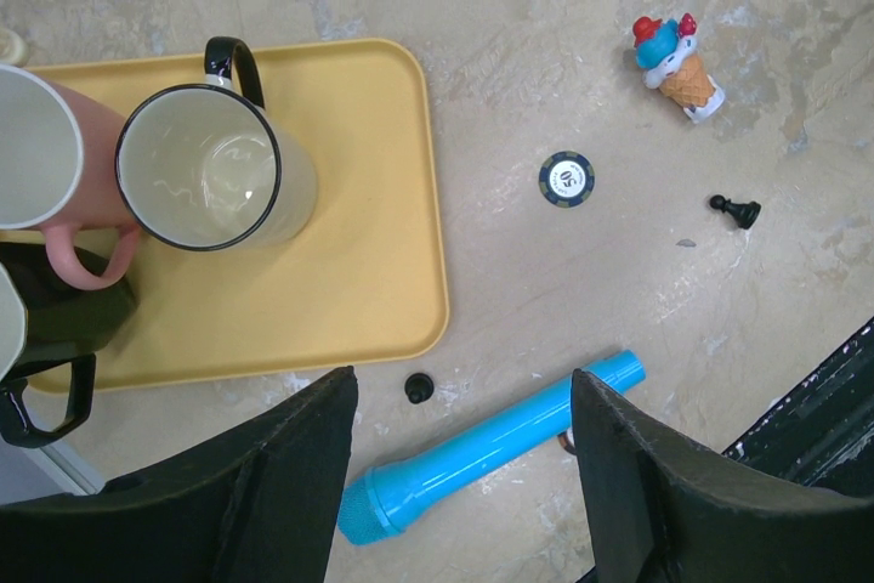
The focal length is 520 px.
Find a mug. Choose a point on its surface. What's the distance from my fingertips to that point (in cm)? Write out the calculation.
Where the fingertips would meet: at (463, 382), depth ≈ 14.8 cm
Mug: at (45, 130), depth ≈ 27.8 cm
Forward = object depth - fingertip depth = 27.8 - 14.8 = 13.0 cm
Right of the fingertips ≈ -23.2 cm
Down from the fingertips ≈ -11.3 cm
Total distance = √(forward² + right² + down²) = √(13.0² + (-23.2)² + (-11.3)²) = 28.9 cm
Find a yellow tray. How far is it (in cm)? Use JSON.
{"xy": [330, 300], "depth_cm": 37.1}
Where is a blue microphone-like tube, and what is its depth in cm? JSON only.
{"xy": [398, 488], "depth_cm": 34.5}
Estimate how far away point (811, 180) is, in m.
0.383
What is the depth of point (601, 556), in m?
0.111
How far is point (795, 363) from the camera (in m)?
0.394
